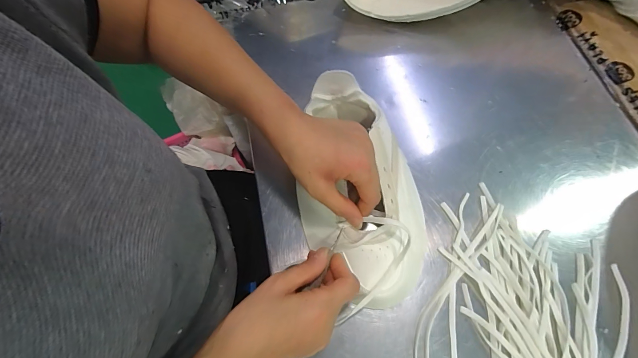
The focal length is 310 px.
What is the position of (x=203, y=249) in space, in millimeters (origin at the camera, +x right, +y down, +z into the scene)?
(-129, 79, 351)

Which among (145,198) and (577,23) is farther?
(577,23)

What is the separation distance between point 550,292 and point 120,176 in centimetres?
40.8

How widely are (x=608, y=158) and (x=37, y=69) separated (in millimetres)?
564

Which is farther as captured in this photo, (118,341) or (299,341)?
(299,341)

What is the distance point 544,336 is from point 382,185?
21.3cm

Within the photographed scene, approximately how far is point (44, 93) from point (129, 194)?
0.260 feet

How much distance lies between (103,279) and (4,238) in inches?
2.13

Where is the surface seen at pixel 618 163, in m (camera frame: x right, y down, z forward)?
(0.367, -0.020, 0.371)

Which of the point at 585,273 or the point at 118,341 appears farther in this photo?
the point at 585,273

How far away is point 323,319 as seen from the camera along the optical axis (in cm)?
24.1

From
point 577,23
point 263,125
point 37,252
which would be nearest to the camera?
point 37,252

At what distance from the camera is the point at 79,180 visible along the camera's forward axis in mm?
200

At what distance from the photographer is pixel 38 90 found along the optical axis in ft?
0.643

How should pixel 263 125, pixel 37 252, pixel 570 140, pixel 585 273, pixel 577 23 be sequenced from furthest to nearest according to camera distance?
pixel 577 23 > pixel 570 140 > pixel 585 273 > pixel 263 125 > pixel 37 252

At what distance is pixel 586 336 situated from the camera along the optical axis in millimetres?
302

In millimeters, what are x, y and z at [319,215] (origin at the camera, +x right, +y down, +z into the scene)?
(1, 41, 350)

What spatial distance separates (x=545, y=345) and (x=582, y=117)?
298 mm

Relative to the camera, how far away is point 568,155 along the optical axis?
0.382m

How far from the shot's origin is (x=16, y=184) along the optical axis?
176mm

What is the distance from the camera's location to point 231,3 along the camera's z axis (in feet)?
1.779

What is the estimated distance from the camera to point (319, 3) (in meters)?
0.508

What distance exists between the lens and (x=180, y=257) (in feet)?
0.973
